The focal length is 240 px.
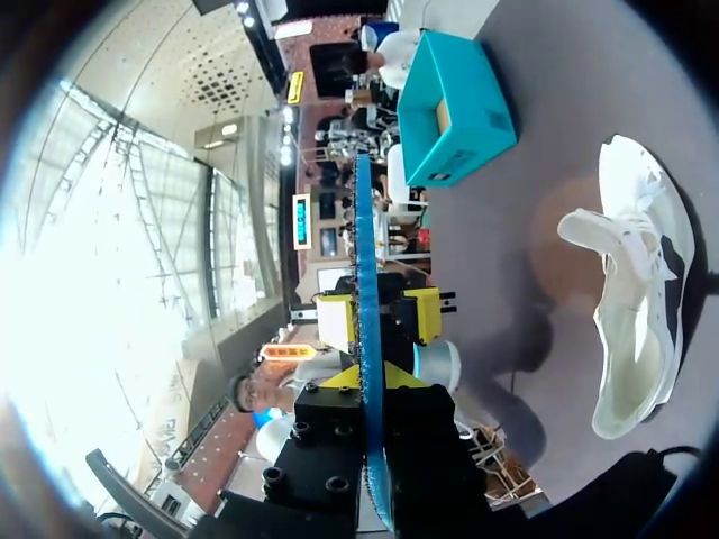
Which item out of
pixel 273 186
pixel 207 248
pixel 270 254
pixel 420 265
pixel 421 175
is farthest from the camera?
pixel 270 254

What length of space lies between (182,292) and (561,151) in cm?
666.8

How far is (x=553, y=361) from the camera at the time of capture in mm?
290

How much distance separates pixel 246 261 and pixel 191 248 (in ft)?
5.957

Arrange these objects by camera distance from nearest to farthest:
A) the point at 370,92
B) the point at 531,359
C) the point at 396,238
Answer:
the point at 531,359 < the point at 396,238 < the point at 370,92

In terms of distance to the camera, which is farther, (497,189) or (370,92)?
(370,92)

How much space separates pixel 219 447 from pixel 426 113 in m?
3.897

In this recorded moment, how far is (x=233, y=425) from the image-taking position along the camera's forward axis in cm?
261.4

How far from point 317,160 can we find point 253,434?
6.804m

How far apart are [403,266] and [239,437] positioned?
3.295m

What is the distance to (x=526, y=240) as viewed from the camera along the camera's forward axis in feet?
1.194

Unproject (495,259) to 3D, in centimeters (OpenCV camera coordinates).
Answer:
(26.7, -3.6, 47.5)

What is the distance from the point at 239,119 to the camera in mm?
4837

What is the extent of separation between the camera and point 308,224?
6.738 meters

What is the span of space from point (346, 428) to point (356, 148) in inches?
210.16

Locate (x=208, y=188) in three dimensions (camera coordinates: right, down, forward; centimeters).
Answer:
(-485.2, -256.2, 527.1)

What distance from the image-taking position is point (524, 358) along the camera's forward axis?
37.2cm

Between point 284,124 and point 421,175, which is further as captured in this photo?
point 284,124

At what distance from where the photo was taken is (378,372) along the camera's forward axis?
0.074m

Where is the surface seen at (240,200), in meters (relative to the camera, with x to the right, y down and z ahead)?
(-3.966, -2.237, 5.922)

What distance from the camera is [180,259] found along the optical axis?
4537 mm

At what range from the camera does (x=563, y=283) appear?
27.7 cm

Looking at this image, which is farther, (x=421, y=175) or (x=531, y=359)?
(x=421, y=175)
